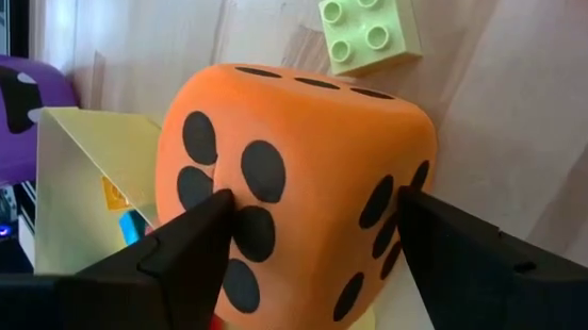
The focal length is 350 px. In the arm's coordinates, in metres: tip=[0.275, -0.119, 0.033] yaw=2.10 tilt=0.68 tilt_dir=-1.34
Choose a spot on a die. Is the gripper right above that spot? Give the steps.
Die: pixel (287, 136)
Going straight down, the gripper lands at: (316, 202)
Offset right in the picture ~ 0.004 m
Offset up in the picture ~ 0.024 m
Picture right, in the arm's axes = (cos(yaw), sin(yaw)) = (cos(2.10), sin(2.10)) = (-0.505, 0.863)
Picture up, in the arm's axes = (-sin(yaw), cos(yaw)) = (-0.863, -0.505)
Move = offset right * picture right + offset up * picture up = 0.004 * (-0.505, 0.863) + 0.024 * (-0.863, -0.505) = (-0.023, -0.009) m
Goal = tip + move = (0.275, -0.119) + (-0.023, -0.009) = (0.252, -0.128) m
Length of the move = sqrt((-0.023)**2 + (-0.009)**2) = 0.025 m
Lined up (within 0.02 m)? 0.025 >= 0.02, so no
